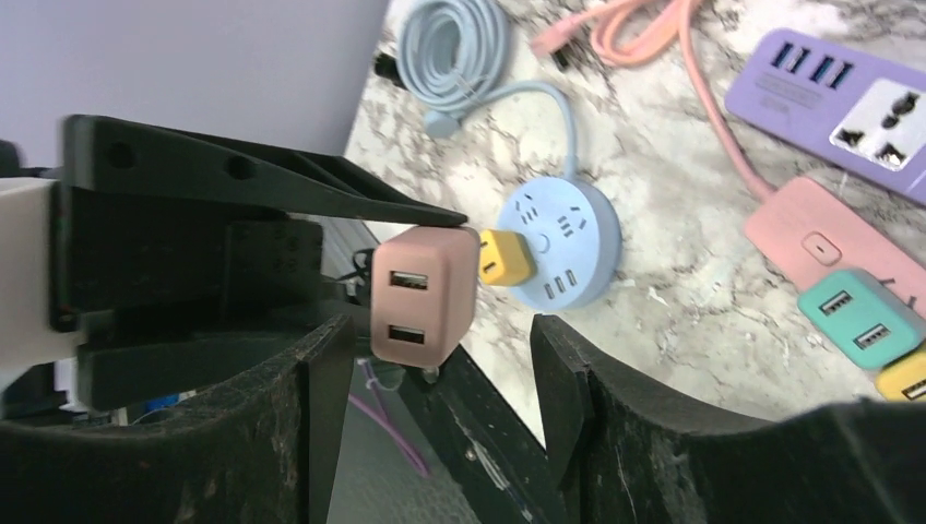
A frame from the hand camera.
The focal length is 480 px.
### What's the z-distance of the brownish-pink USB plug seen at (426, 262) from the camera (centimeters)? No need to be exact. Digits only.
15

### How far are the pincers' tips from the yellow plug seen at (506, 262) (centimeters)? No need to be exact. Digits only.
21

